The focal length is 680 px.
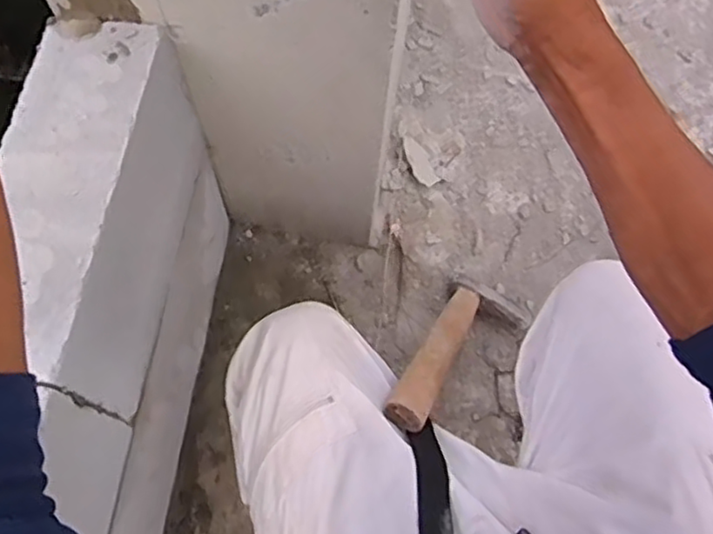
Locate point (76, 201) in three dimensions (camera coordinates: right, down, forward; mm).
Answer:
(-218, -51, 523)

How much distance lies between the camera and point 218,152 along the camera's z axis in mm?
794

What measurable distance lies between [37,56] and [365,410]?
1.394ft

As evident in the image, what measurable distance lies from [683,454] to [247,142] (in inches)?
20.86

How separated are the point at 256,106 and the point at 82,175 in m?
0.215

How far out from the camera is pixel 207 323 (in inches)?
36.04

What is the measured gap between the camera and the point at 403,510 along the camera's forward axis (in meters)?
0.600

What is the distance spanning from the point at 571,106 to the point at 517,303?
59.1 centimetres

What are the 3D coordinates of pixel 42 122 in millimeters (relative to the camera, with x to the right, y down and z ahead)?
(-256, -118, 545)

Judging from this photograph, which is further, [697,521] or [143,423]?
[143,423]

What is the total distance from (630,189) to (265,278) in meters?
0.648

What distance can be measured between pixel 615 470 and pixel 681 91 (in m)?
0.785

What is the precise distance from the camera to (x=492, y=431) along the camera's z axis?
0.896 m

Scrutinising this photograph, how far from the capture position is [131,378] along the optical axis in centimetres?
62.2

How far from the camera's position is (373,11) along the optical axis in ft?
1.706

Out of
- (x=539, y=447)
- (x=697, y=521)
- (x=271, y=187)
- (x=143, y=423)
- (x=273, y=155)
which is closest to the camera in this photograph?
(x=697, y=521)

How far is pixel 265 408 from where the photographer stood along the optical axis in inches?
24.86

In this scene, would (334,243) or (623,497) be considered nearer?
(623,497)

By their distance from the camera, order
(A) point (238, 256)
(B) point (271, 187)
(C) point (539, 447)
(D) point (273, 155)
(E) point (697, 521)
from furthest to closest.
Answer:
(A) point (238, 256)
(B) point (271, 187)
(D) point (273, 155)
(C) point (539, 447)
(E) point (697, 521)

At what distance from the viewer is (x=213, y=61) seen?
0.625m

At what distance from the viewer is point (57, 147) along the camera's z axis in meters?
0.537

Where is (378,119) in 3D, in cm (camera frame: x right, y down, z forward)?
(2.1, -14.3, 65.5)

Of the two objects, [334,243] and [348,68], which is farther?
[334,243]
